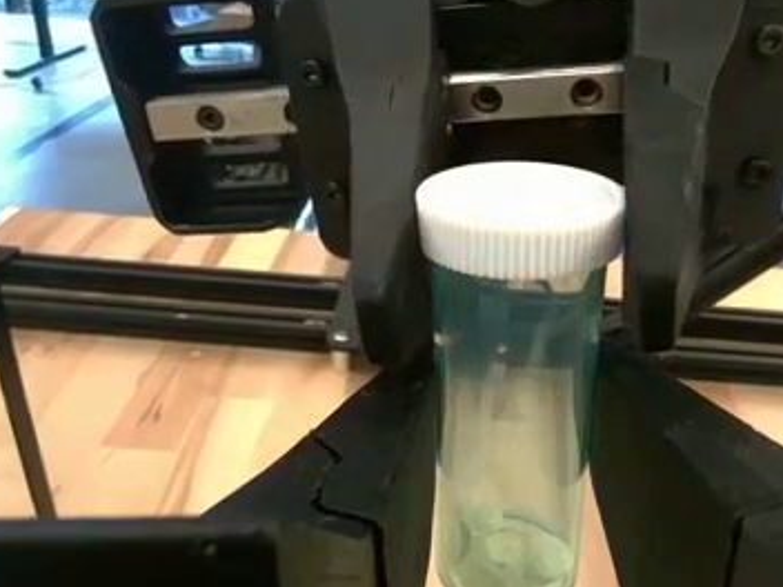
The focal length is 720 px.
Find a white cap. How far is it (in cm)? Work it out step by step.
Pixel: (517, 219)
Endpoints: (419, 221), (621, 221)
Size in the image = 621 - 419 = 202 px
True size ≈ 2.5 cm
Depth = focal length * true size / size in the image = 720 * 2.5 / 202 = 8.9 cm
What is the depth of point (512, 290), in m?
0.087
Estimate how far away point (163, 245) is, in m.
0.626
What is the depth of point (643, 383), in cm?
8.8
